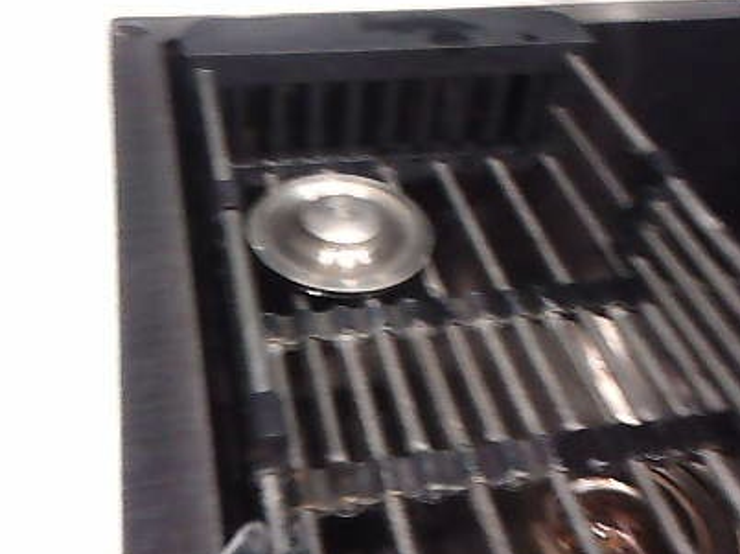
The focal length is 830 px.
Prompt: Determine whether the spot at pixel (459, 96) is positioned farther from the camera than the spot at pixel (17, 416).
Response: yes

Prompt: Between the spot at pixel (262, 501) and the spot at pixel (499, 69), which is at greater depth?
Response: the spot at pixel (499, 69)

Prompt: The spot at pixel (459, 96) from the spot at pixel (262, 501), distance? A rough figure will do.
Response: 10 inches

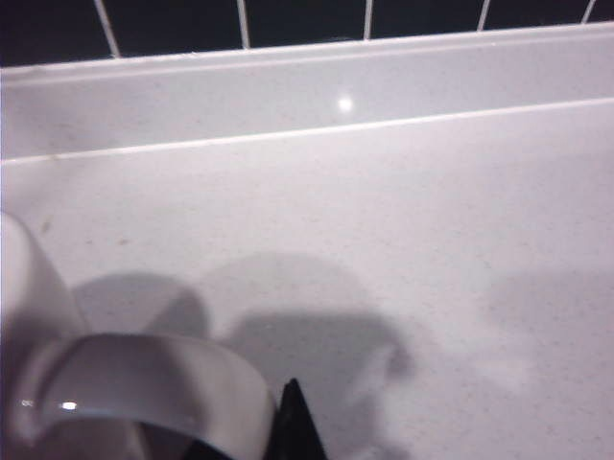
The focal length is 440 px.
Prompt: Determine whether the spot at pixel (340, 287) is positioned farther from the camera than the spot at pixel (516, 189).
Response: no

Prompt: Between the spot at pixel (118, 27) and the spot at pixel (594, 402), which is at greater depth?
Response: the spot at pixel (118, 27)

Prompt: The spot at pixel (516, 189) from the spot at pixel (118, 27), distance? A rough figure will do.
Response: 10 inches

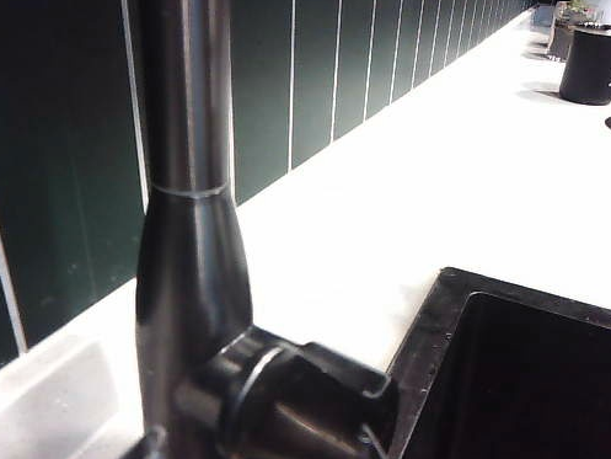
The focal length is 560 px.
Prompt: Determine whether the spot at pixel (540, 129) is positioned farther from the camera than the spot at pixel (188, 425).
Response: yes

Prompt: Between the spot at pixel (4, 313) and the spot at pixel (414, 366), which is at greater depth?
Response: the spot at pixel (414, 366)

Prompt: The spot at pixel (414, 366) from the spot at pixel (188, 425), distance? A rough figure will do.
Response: 6 inches

